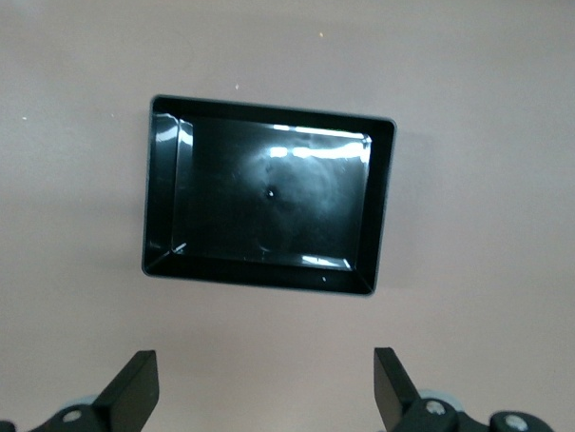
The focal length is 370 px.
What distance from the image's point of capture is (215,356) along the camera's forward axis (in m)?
0.62

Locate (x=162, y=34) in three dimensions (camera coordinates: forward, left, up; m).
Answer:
(0.563, 0.190, 0.276)

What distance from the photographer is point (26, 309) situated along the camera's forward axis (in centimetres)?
61.3

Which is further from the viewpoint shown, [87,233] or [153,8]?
[87,233]

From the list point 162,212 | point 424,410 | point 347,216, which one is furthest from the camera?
point 347,216

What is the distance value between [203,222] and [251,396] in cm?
31.2

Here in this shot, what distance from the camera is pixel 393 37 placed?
1.837 feet

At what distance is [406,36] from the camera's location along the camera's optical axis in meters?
0.56

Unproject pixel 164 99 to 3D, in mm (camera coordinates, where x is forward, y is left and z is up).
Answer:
(476, 158, 150)

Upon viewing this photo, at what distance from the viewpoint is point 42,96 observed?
573 millimetres

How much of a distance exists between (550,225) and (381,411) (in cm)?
60.9

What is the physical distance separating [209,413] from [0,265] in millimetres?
429

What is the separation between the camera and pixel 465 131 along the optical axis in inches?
22.67

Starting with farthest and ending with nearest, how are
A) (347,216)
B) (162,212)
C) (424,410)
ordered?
(347,216) → (162,212) → (424,410)

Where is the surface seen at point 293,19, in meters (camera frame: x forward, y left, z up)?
(0.558, -0.009, 0.297)

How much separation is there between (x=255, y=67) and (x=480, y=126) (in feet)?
1.19

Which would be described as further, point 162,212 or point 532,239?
point 532,239

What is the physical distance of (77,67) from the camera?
1.865 feet

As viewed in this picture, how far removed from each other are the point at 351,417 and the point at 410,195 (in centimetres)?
39.6

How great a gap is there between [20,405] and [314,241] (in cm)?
58.5

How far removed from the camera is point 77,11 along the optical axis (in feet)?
1.83

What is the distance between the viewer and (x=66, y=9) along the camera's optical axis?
559mm
